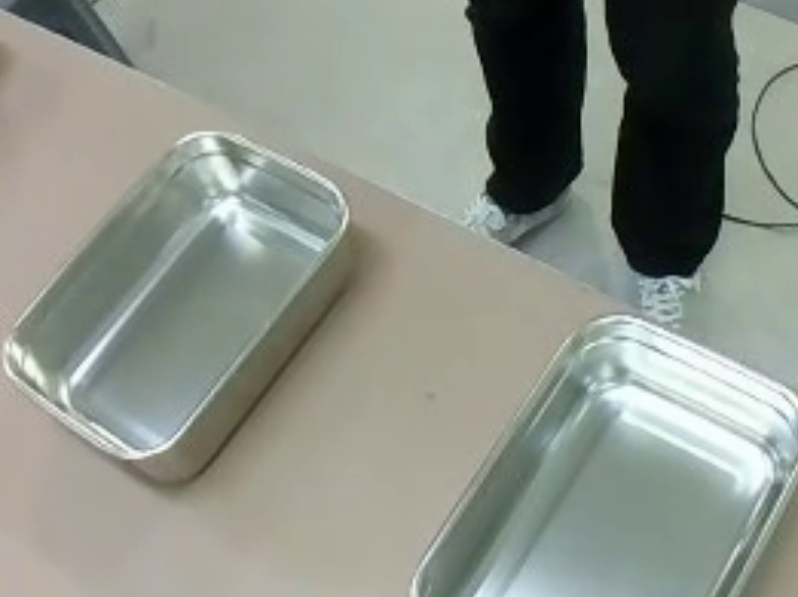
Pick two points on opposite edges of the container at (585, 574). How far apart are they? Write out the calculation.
Real span ≈ 13.3 cm
Edge pixels: (495, 450), (737, 595)
Apparent span = √((737 − 495)² + (595 − 450)²) = 282 px
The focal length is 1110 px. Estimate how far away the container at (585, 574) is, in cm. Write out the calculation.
Distance = focal length × real span / apparent span = 1110 × 13.3 / 282 = 52.4 cm
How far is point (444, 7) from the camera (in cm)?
200.8
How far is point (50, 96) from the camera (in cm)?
71.5
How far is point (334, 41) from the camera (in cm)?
199.3
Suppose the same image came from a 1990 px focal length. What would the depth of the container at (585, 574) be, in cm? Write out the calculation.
Distance = focal length × real span / apparent span = 1990 × 13.3 / 282 = 93.9 cm
